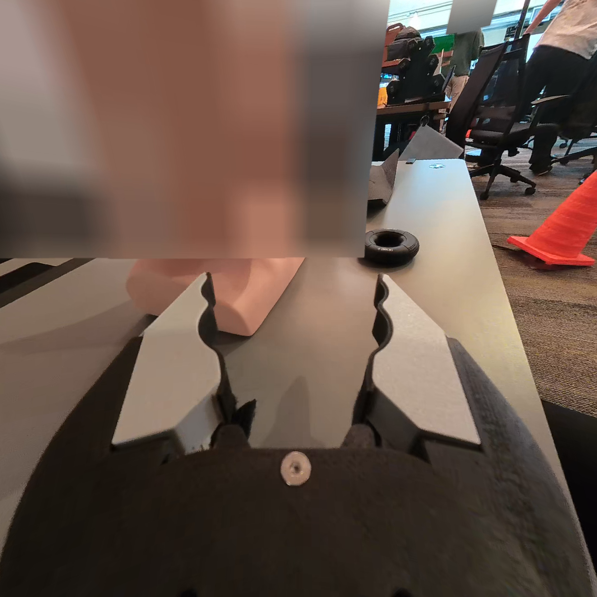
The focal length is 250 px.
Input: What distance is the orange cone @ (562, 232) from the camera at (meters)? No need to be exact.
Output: 1.30
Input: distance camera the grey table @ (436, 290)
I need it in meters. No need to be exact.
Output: 0.27
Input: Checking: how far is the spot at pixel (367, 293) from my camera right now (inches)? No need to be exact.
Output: 11
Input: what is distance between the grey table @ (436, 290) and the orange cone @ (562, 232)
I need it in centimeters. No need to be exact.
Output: 163
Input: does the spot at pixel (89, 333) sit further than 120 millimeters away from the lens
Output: yes
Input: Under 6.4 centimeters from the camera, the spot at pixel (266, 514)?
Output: yes
